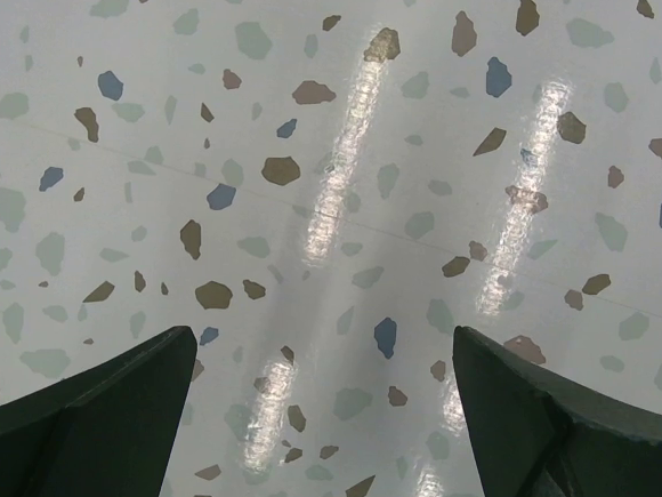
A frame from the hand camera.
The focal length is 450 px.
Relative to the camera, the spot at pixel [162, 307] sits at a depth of 22.8 centimetres.
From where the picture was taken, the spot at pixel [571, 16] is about 20.7 centimetres away.
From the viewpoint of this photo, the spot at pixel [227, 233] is 22.5 centimetres away.
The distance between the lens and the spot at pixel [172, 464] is 22.7 centimetres.
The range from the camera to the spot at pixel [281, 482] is 22.1 centimetres.
